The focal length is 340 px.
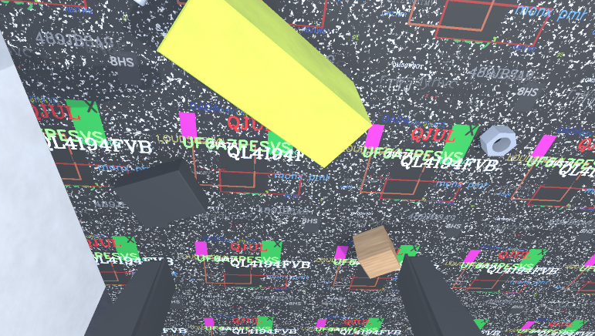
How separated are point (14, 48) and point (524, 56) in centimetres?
50.7

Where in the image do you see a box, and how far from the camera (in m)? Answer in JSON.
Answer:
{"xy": [162, 193], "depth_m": 0.412}

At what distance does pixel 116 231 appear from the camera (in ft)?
1.584

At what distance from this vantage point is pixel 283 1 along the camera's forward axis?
313 mm

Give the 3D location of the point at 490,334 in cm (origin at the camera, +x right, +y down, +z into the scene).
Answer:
(40.9, 35.4, 73.1)

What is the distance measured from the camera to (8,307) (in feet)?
2.266

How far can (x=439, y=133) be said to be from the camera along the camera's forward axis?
1.348 feet

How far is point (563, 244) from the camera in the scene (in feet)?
1.813

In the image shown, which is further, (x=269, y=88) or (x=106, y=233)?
(x=106, y=233)

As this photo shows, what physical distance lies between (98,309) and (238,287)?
74.55 inches

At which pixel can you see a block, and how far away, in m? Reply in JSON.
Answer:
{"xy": [266, 70], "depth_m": 0.256}

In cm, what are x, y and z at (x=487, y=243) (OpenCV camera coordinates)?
(29.6, 11.8, 54.2)

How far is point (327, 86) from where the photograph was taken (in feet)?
0.884

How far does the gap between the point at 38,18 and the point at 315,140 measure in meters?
0.277

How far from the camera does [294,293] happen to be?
60.2cm

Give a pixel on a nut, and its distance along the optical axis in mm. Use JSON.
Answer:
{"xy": [502, 144], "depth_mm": 416}

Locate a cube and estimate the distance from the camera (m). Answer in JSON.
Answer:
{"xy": [376, 252], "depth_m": 0.474}

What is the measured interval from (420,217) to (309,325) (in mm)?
332

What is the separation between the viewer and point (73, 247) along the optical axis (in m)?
0.930
